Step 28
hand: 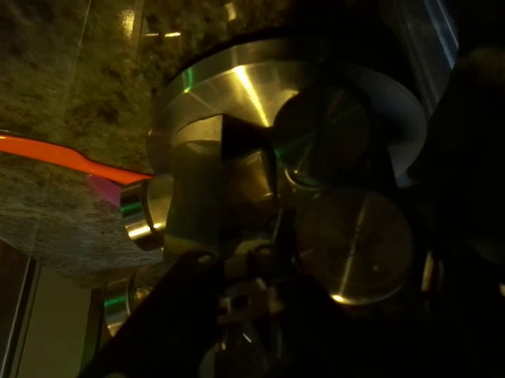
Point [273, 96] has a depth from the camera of 20.9 centimetres.
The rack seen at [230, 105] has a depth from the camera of 21.6 centimetres.
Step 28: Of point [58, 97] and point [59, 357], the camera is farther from point [59, 357].
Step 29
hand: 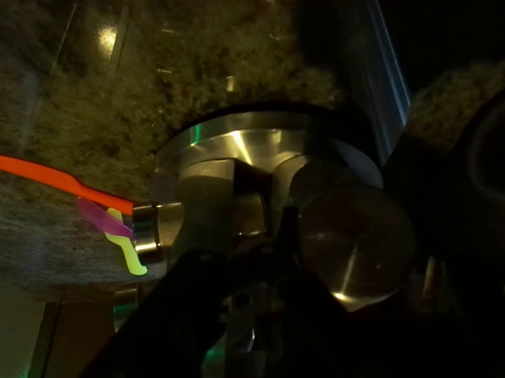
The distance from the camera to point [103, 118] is 27.5 centimetres.
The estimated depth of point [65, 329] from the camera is 62.9 centimetres.
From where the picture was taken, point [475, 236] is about 28.8 centimetres away.
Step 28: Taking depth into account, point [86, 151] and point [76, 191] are 7.1 centimetres apart.
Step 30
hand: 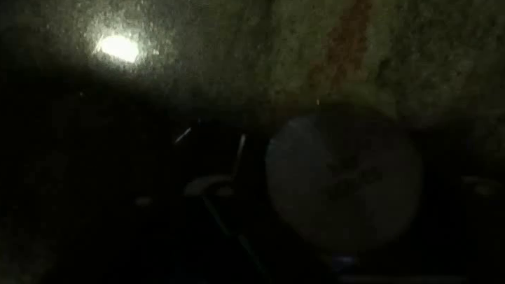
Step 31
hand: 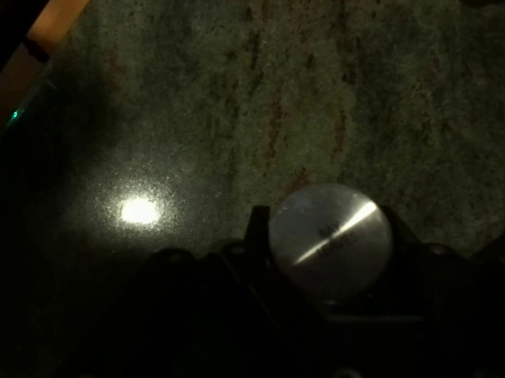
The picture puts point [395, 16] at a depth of 38.3 centimetres.
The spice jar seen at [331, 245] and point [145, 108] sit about 26.0 centimetres from each other.
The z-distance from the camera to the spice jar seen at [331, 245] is 14.0 centimetres.
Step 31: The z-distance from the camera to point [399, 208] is 34.9 centimetres.
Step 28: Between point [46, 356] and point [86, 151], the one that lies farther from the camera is point [46, 356].
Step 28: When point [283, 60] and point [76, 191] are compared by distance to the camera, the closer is point [283, 60].
